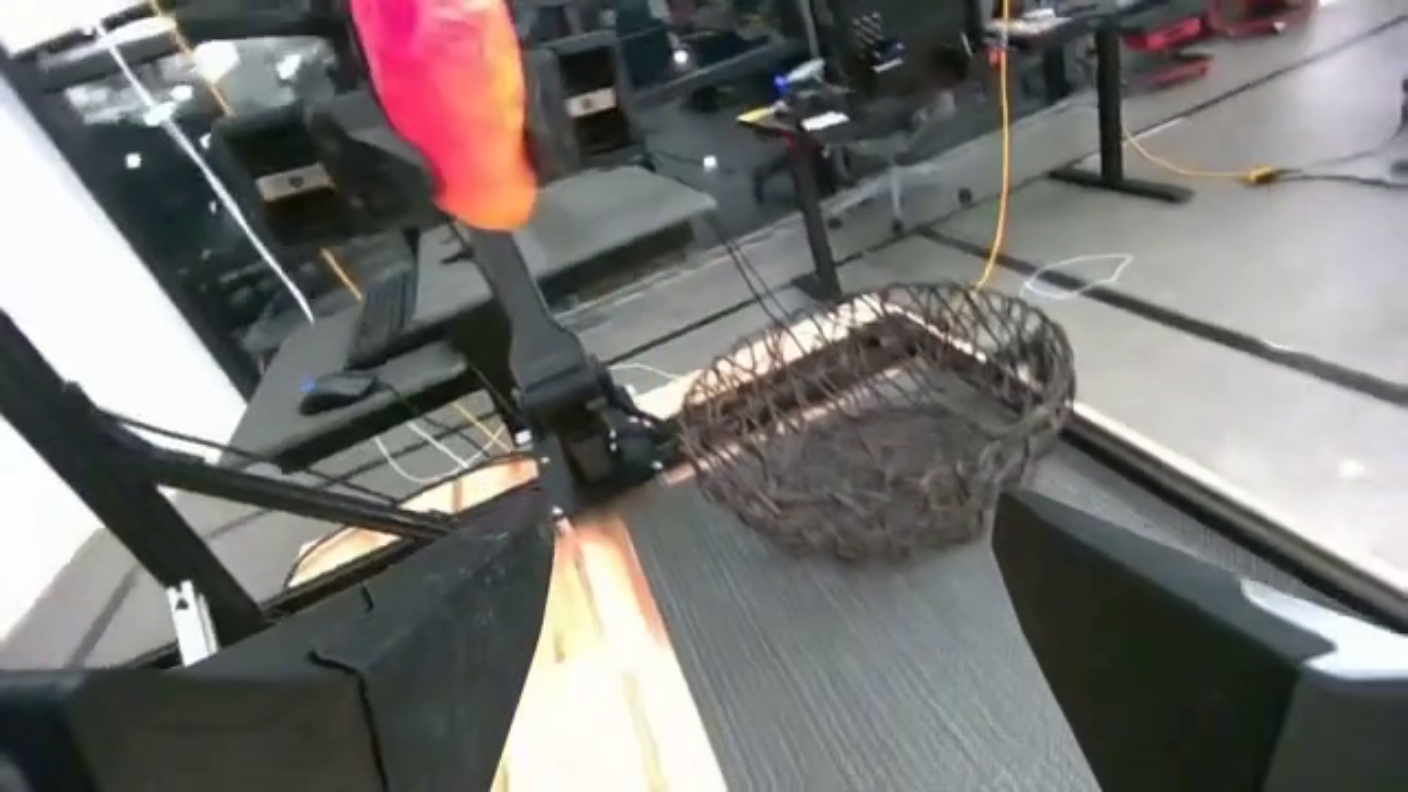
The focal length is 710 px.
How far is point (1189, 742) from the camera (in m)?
0.07
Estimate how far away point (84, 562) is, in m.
3.00
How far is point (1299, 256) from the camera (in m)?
2.24
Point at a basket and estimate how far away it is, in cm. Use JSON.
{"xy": [883, 410], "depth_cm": 70.6}
